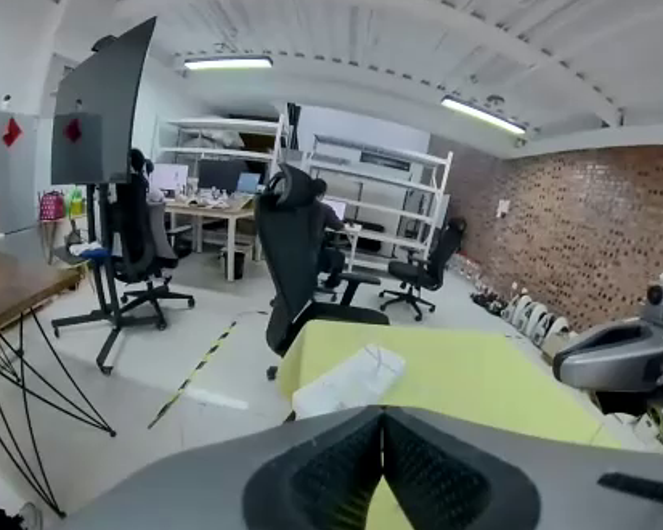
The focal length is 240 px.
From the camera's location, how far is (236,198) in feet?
8.56

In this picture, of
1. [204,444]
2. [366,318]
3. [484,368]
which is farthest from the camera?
[366,318]

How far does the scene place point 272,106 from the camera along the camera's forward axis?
412.4 cm

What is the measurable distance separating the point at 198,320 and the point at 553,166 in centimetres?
436.7

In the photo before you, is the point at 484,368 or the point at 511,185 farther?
the point at 511,185

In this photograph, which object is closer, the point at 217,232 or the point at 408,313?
the point at 408,313

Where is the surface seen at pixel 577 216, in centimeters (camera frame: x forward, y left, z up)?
(191.1, -275.6, 64.9)

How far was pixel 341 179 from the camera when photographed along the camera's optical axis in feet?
14.85

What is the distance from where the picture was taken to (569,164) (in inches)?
81.09

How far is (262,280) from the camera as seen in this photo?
269.1 cm

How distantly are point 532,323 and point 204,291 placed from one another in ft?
11.27

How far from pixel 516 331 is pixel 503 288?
3.504ft

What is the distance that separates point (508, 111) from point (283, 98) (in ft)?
10.95

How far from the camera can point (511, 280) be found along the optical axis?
2.95 meters

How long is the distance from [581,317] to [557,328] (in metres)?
0.32

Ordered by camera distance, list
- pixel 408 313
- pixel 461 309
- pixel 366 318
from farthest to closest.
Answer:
1. pixel 461 309
2. pixel 408 313
3. pixel 366 318

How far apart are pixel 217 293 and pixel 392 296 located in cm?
184.2

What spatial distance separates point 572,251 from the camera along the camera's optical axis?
6.336ft

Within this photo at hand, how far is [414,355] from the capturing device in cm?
49.3

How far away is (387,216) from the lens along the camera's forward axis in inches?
176.33

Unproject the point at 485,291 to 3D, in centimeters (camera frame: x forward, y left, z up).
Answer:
(345.9, -252.4, -40.8)

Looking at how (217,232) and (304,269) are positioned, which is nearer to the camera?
(304,269)

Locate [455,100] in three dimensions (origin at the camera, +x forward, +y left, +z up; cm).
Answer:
(228.6, -132.6, 193.7)
